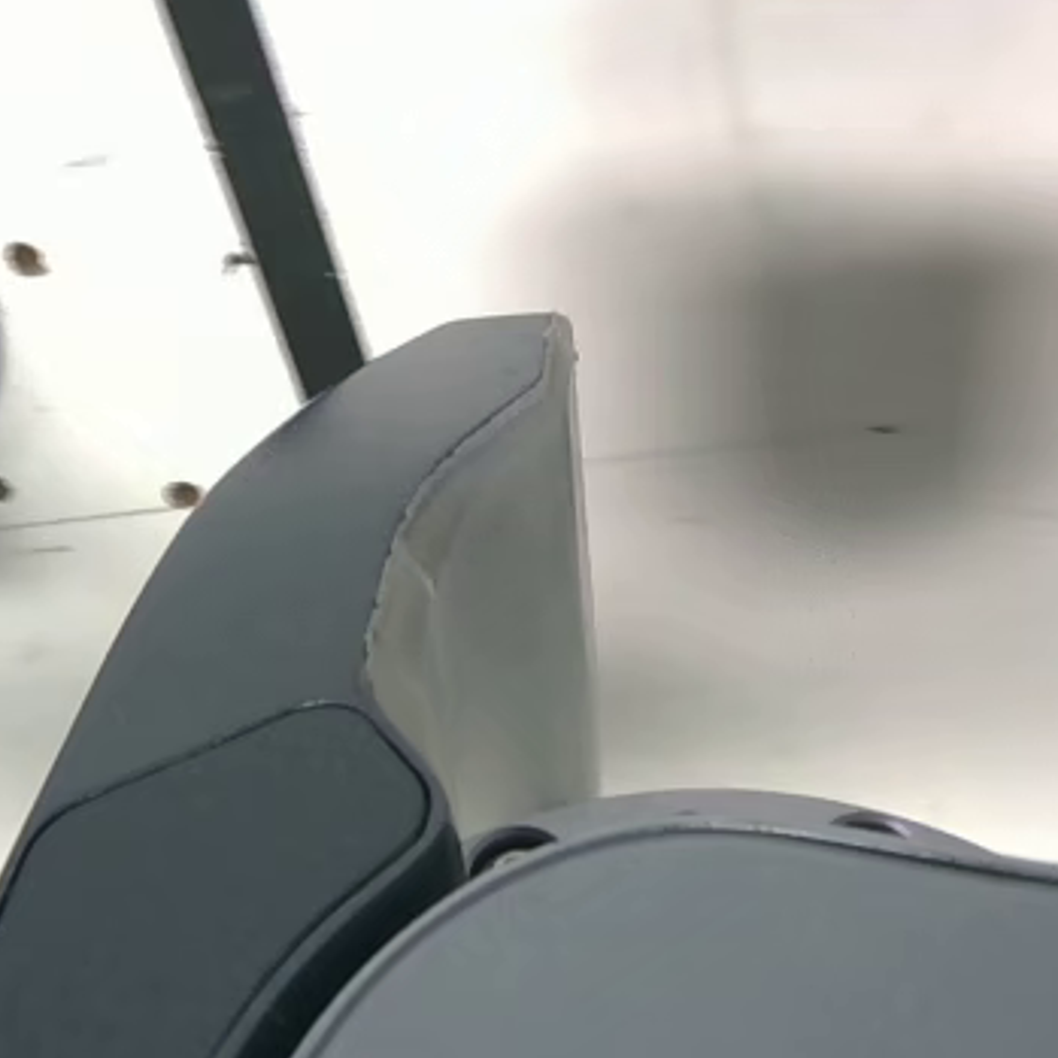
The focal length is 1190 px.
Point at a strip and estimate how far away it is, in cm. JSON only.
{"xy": [241, 98], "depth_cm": 24.9}
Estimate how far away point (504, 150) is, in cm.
25.1
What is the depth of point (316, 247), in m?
0.266
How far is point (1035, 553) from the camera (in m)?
0.298
